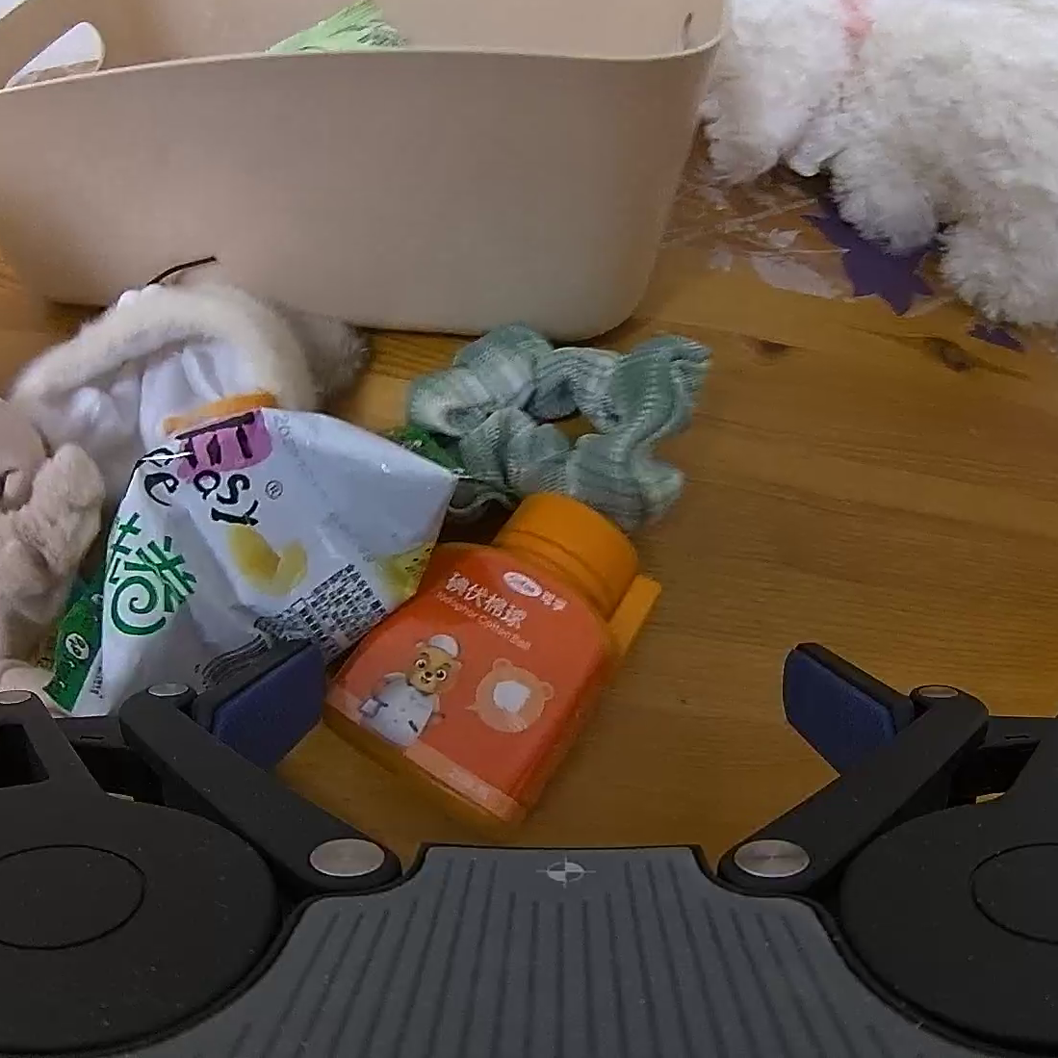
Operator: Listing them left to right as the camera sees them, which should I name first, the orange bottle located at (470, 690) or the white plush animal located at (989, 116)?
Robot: The orange bottle
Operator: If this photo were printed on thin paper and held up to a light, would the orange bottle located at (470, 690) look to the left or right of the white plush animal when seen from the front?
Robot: Left
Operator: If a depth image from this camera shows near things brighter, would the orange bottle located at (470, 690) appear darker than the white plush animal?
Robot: No
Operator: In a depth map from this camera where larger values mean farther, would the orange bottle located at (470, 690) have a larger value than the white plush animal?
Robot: No
